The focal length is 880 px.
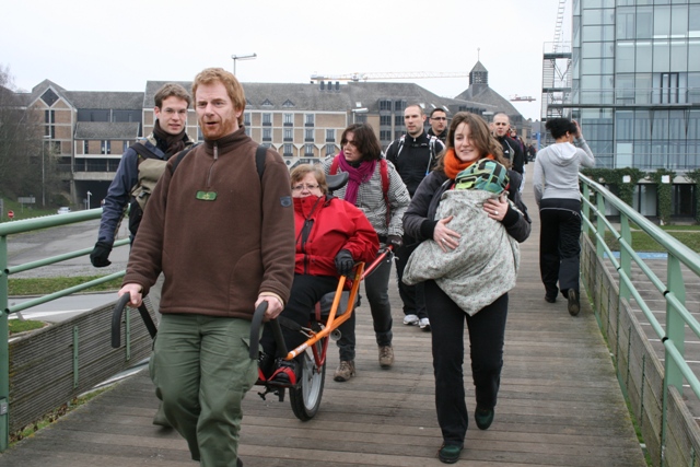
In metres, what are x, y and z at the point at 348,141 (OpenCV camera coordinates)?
(-0.01, -0.63, 6.07)

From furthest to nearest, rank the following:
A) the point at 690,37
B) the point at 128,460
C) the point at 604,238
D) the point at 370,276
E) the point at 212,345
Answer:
1. the point at 690,37
2. the point at 604,238
3. the point at 370,276
4. the point at 128,460
5. the point at 212,345

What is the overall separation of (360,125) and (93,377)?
8.02ft

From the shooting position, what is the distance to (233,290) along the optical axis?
3.39m

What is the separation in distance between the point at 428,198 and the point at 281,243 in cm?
133

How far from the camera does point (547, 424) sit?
495cm

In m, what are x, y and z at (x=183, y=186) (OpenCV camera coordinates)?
(-0.66, -0.19, 3.50)

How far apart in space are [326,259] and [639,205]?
59.4 metres

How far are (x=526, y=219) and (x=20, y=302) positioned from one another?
8.97 feet

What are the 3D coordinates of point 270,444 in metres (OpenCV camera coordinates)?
(-0.42, 1.11, 4.63)

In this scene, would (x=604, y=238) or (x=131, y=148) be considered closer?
(x=131, y=148)

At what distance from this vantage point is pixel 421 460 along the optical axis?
14.3 ft

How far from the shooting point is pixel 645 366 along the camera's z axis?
454 centimetres

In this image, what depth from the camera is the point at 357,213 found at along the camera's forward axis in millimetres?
4941

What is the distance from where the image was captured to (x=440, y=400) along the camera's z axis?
435cm

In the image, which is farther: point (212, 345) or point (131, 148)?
point (131, 148)

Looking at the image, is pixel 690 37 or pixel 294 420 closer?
pixel 294 420

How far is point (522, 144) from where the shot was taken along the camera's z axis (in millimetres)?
10789

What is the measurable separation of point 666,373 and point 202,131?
90.6 inches

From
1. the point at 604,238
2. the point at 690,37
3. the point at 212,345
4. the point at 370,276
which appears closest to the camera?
the point at 212,345

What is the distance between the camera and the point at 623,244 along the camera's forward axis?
596 centimetres

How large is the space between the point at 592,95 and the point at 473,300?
186ft

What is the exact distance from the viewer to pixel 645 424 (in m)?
4.49
